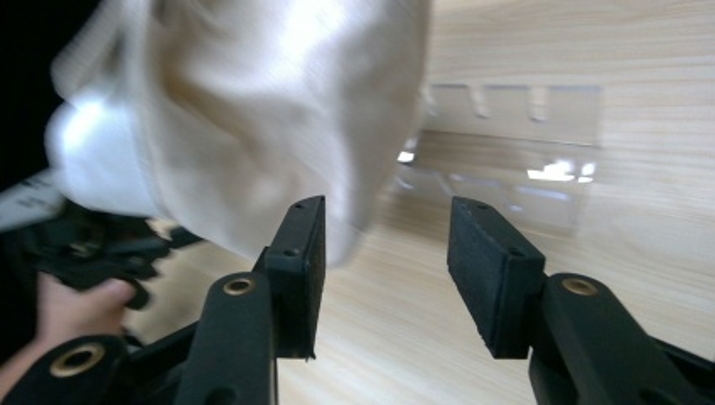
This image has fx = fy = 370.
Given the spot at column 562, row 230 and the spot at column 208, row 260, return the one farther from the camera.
the spot at column 208, row 260
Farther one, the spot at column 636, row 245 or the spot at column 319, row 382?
the spot at column 319, row 382
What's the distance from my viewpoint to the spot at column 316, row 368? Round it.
about 30 centimeters
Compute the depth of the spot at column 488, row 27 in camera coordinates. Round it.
about 32 centimeters
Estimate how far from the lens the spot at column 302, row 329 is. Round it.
about 8 centimeters
